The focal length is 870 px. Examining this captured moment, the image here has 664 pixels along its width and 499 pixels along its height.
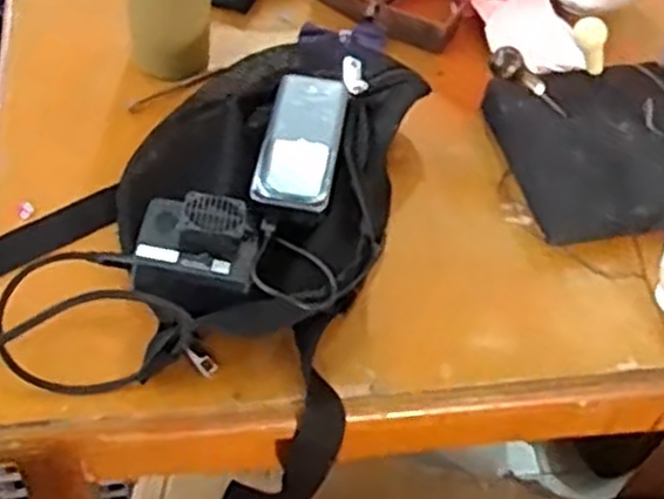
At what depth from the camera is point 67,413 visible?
1.721ft

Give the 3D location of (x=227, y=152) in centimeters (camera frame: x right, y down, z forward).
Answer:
(-7.7, -7.1, 63.7)

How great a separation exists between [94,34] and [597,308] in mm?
437

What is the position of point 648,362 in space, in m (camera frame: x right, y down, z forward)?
(0.209, 0.075, 0.599)

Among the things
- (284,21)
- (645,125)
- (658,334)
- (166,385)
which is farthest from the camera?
(284,21)

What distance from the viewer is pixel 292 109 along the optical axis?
640 millimetres

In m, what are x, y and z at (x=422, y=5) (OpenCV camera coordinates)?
(0.080, -0.216, 0.780)

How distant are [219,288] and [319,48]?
0.266m

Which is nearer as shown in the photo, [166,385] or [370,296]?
[166,385]

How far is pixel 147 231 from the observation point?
0.554m

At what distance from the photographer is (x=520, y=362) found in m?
0.594

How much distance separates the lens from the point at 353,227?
1.975 feet

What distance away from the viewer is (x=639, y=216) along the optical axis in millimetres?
641

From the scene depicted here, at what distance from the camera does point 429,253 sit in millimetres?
638

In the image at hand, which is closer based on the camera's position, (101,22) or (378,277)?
(378,277)

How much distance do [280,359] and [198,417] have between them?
0.223 ft

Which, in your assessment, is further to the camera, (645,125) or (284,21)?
(284,21)

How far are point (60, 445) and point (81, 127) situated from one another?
26.7 centimetres

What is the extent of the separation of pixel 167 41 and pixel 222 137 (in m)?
0.094

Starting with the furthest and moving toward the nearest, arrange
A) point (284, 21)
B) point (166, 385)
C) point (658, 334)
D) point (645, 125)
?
1. point (284, 21)
2. point (645, 125)
3. point (658, 334)
4. point (166, 385)

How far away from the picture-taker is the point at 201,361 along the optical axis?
554 mm

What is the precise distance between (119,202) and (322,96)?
6.79 inches

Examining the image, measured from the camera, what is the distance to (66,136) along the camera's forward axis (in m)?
0.675
